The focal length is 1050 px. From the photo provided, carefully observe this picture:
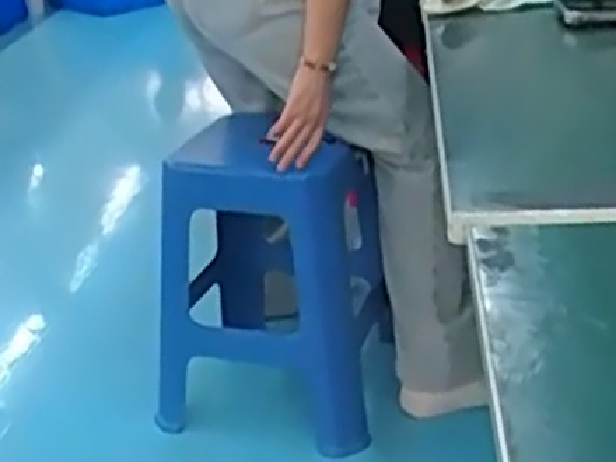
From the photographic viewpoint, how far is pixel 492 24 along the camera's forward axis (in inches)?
48.58

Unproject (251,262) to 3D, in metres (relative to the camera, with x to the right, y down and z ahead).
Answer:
(-0.117, 0.065, 2.161)

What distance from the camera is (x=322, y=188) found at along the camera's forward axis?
195.7cm

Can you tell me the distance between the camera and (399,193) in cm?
178.2

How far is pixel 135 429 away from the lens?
76.00 inches

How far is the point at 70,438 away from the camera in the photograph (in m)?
1.998

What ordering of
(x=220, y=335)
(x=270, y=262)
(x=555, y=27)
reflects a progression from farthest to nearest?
(x=270, y=262)
(x=220, y=335)
(x=555, y=27)

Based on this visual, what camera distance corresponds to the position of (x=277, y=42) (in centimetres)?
165.0

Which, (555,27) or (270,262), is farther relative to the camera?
(270,262)

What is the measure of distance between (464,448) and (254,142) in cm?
64.3

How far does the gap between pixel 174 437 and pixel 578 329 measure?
135.2 centimetres

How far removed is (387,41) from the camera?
1.760 meters

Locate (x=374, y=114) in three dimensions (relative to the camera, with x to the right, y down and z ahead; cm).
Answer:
(10.8, -18.9, 170.0)

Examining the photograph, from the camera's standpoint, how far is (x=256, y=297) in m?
2.167

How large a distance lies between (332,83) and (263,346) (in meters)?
0.475

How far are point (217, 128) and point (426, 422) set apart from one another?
0.667 meters

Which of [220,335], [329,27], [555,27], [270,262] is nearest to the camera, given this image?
[555,27]

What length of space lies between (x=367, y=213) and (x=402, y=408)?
13.91 inches

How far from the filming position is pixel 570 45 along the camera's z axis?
116.8 centimetres

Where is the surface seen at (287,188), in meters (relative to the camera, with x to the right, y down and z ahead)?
(-0.033, -0.070, 1.721)

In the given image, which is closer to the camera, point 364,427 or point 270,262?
point 364,427

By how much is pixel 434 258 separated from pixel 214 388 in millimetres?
460

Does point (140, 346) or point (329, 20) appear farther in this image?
point (140, 346)
